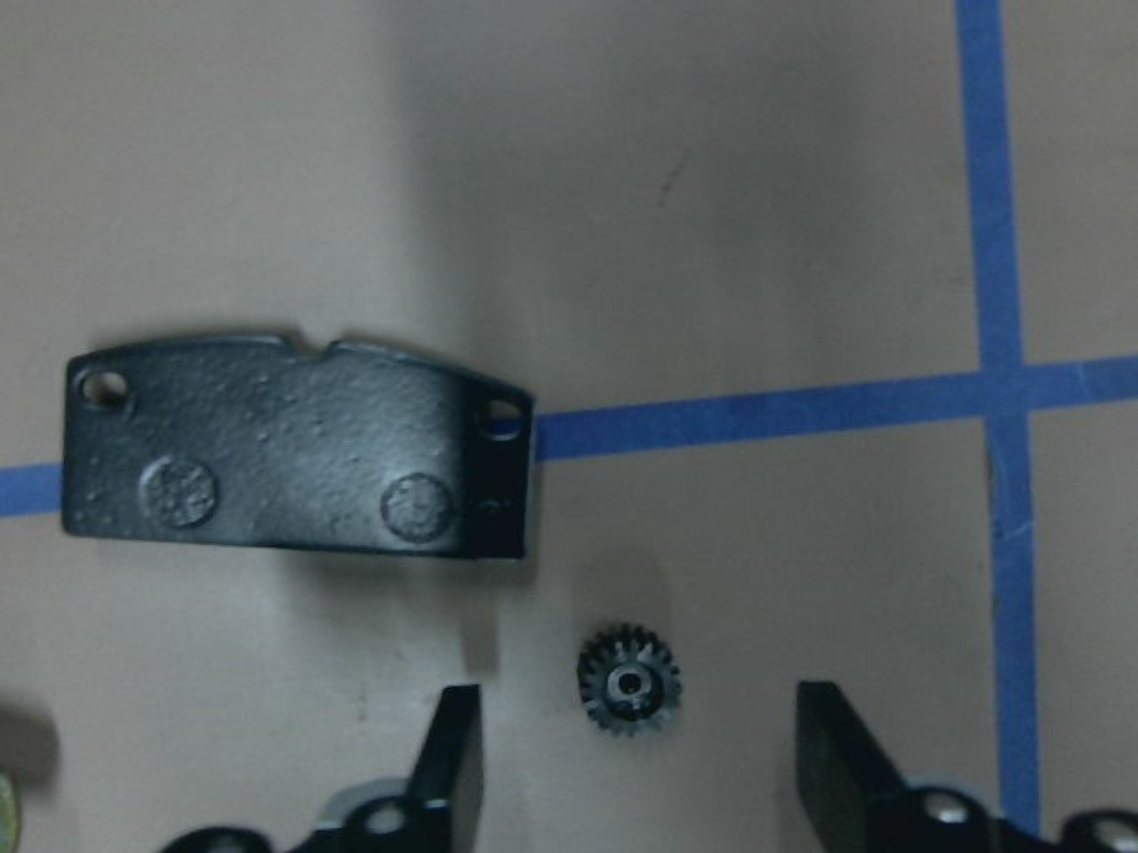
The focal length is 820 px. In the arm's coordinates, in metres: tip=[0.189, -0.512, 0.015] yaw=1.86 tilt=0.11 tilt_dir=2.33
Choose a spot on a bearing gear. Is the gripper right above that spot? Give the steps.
Bearing gear: pixel (626, 670)
Spot straight below the gripper: (624, 691)
Error right in the picture ≈ 0.000 m
Error up in the picture ≈ 0.004 m
Picture right, in the arm's axes = (cos(yaw), sin(yaw)) = (cos(1.86), sin(1.86)) = (-0.285, 0.958)
Picture up, in the arm's axes = (-sin(yaw), cos(yaw)) = (-0.958, -0.285)
Move = error right × picture right + error up × picture up = 0.000 × (-0.285, 0.958) + 0.004 × (-0.958, -0.285) = (-0.004, -0.001) m
New position = tip + move = (0.189, -0.512) + (-0.004, -0.001) = (0.185, -0.513) m
Distance to move = √((-0.004)² + (-0.001)²) = 0.004 m
Lined up (within 0.02 m)? 0.004 < 0.02, so yes
